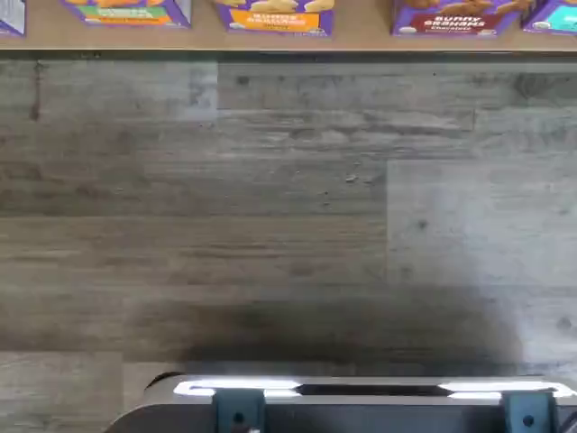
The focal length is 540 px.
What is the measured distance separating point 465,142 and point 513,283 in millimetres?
214

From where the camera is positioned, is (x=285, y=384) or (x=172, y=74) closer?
(x=285, y=384)

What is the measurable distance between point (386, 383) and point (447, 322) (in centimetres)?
28.7

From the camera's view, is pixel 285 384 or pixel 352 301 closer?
pixel 285 384

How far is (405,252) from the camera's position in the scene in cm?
79.2

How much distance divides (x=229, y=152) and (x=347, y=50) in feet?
0.72

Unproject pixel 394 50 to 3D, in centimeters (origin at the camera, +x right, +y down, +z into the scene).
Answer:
(13.0, -23.2, 72.5)

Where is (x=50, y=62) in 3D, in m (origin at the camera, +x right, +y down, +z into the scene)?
(-0.360, -0.240, 0.803)

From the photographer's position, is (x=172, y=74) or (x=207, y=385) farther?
(x=172, y=74)

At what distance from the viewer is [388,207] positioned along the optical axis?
0.79 m

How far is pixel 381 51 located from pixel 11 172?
56.1 centimetres

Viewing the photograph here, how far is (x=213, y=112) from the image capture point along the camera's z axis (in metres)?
0.80

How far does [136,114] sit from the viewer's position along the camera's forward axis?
80.1 cm

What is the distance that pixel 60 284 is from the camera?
2.648 ft

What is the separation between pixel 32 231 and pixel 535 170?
0.74 metres

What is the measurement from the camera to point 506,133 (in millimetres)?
786

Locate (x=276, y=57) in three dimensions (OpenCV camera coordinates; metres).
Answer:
(-0.029, -0.246, 0.795)

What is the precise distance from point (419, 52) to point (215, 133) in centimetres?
31.7

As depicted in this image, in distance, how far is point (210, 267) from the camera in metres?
0.80

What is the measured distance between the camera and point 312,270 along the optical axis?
0.80 m

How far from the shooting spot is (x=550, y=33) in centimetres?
71.2
